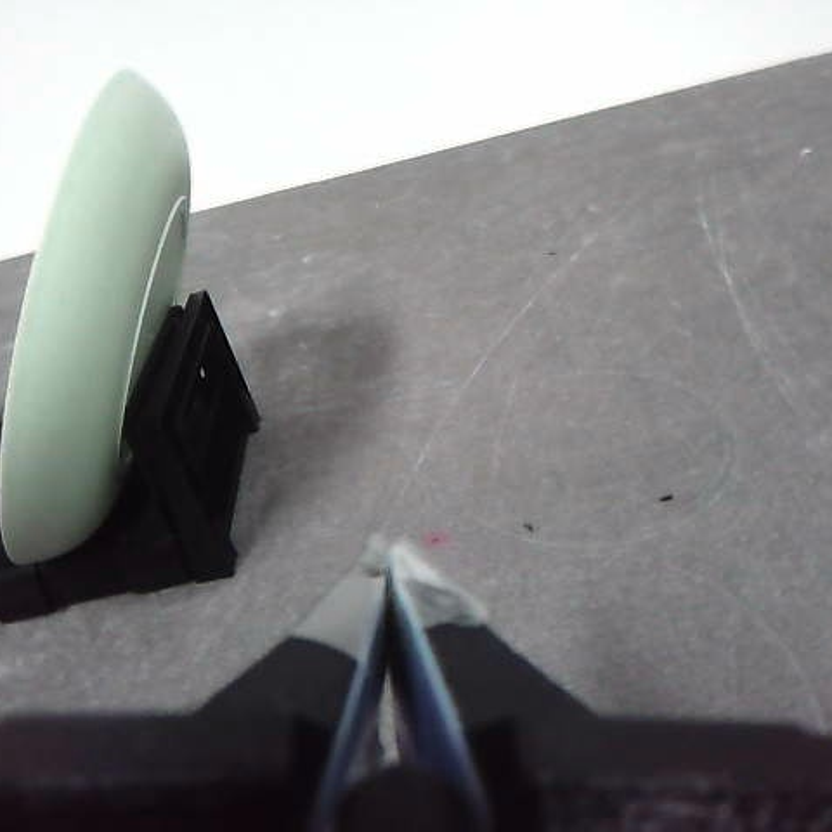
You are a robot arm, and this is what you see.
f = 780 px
Should you shift left or right to be lined up with the pale green plate at (104, 276)?
1) right
2) left
2
Distance from the jaw tips to the pale green plate at (104, 276) along the approach axis?
1) 2.4 inches
2) 9.9 inches
3) 20.2 inches
4) 4.8 inches
4
In the eye-in-hand camera, how far vertically is the pale green plate at (104, 276) from the gripper's approach line?
1) down by 1.0 inches
2) up by 1.0 inches
2
